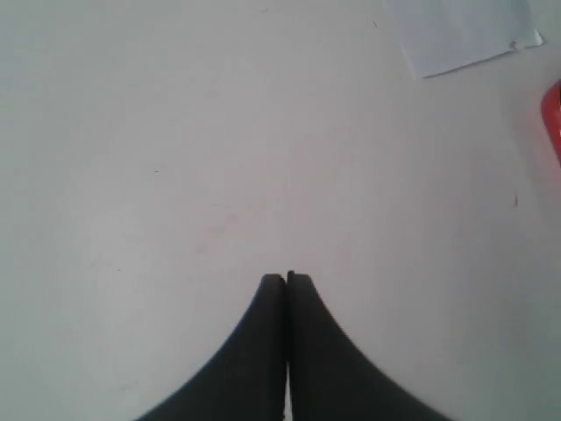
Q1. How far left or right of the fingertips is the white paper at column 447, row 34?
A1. 13.3 centimeters to the right.

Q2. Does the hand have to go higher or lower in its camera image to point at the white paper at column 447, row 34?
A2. Up.

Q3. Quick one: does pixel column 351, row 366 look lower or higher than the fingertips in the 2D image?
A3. Lower.

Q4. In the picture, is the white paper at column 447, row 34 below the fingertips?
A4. No.

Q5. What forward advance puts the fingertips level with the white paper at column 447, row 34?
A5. 26.8 centimeters.

